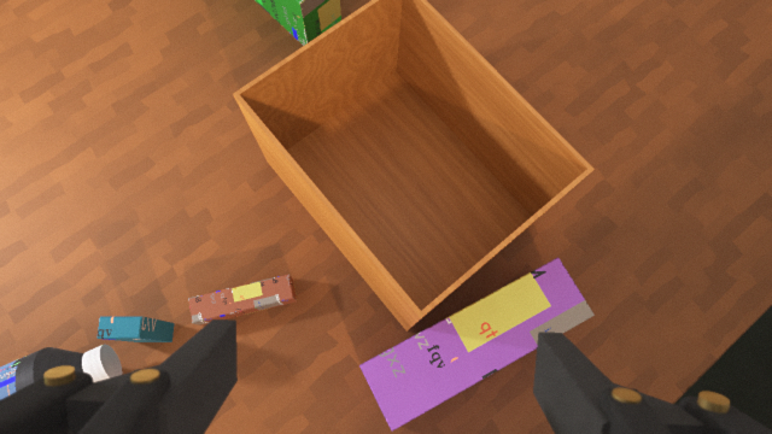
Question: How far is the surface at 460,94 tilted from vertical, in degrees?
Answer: 0 degrees

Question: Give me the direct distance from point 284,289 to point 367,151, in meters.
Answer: 0.148 m

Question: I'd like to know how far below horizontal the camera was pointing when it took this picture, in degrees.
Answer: 74 degrees

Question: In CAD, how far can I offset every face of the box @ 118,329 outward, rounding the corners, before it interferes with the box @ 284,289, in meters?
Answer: 0.021 m

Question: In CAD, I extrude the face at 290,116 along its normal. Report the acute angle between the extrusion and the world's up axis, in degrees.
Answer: 90 degrees

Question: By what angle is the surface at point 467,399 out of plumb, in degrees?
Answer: 90 degrees

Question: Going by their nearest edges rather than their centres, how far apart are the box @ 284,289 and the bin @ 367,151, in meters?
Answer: 0.047 m

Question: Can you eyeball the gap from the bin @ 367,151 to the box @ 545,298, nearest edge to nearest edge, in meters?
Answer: 0.006 m

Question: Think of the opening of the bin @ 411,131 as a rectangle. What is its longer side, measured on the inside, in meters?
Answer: 0.192 m

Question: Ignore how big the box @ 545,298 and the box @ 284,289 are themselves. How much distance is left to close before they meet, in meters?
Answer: 0.075 m

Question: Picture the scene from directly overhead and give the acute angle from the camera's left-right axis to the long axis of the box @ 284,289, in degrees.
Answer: 14 degrees

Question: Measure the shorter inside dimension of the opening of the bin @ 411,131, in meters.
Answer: 0.149 m

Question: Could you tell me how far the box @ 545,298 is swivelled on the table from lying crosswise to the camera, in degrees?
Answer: 28 degrees

